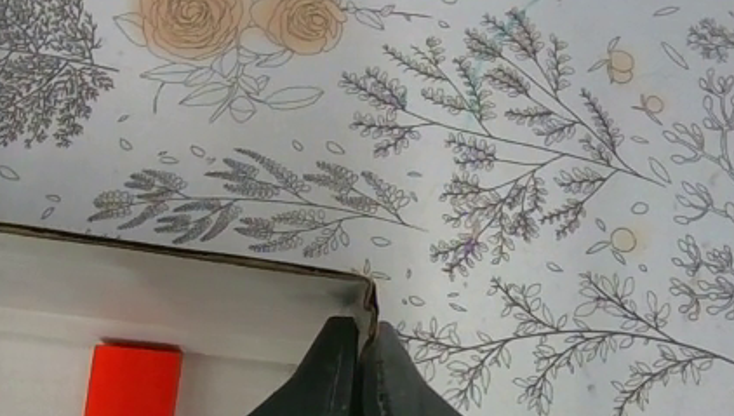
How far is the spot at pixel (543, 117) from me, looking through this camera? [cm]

27.8cm.

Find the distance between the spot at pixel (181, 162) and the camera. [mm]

261mm.

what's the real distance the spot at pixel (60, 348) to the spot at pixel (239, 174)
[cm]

8.1cm.

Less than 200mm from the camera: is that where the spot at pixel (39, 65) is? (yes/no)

No.

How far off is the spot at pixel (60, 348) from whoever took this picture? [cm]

23.5cm.

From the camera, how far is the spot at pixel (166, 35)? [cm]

27.4cm.

